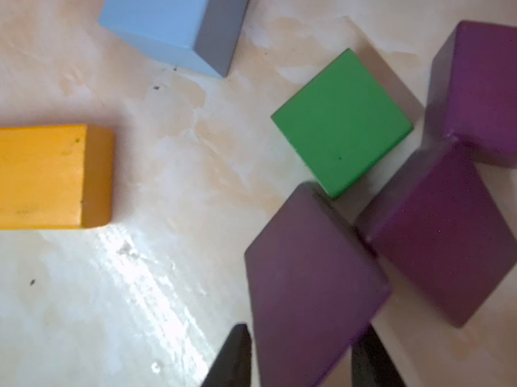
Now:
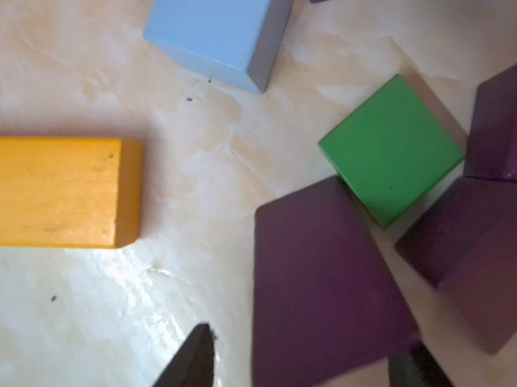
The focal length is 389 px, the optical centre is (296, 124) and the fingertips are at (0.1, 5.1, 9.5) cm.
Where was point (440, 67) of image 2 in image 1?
[396, 42]
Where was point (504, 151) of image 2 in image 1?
[445, 113]
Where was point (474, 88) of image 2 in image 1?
[430, 61]
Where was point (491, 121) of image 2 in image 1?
[439, 88]
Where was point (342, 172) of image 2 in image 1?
[294, 145]
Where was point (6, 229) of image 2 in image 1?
out of view
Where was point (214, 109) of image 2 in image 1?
[179, 95]
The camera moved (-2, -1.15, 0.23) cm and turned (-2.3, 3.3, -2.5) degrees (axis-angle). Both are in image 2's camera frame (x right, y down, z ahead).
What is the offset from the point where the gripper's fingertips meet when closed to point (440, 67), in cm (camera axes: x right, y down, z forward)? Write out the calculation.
Match in image 1: (396, 42)
Lens distortion: small
Without the rotation = (396, 42) rotated by (2.3, -3.3, 2.5) degrees = (377, 31)
Parallax in x = 377 - 440 = -63 px
Pixels from centre = 377 - 296 = 81 px
Depth = (focal length × move right - pixels from centre × move ahead) / parallax = (389 × (-2) - 81 × 0.23) / (-63) = (-778 - 18.63) / (-63) = -796.63 / (-63) = 12.6 cm
Right of the camera = (x - centre x) × depth / focal length = (440 - 296) × 12.6 / 389 = 4.7 cm
Down from the camera = (y - centre y) × depth / focal length = (67 - 124) × 12.6 / 389 = -1.8 cm
Offset = (right, down, depth) - fingertips = (4.7, -1.8, 12.6) - (0.1, 5.1, 9.5) = (4.6, -6.9, 3.1) cm
Between the fingers? no
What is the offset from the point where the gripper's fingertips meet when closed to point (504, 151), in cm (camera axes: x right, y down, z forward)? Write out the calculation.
Match in image 1: (445, 113)
Lens distortion: small
Without the rotation = (445, 113) rotated by (2.3, -3.3, 2.5) degrees = (421, 104)
Parallax in x = 421 - 504 = -83 px
Pixels from centre = 421 - 296 = 125 px
Depth = (focal length × move right - pixels from centre × move ahead) / parallax = (389 × (-2) - 125 × 0.23) / (-83) = (-778 - 28.75) / (-83) = -806.75 / (-83) = 9.7 cm
Right of the camera = (x - centre x) × depth / focal length = (504 - 296) × 9.7 / 389 = 5.2 cm
Down from the camera = (y - centre y) × depth / focal length = (151 - 124) × 9.7 / 389 = 0.7 cm
Offset = (right, down, depth) - fingertips = (5.2, 0.7, 9.7) - (0.1, 5.1, 9.5) = (5.1, -4.4, 0.2) cm
Between the fingers? no
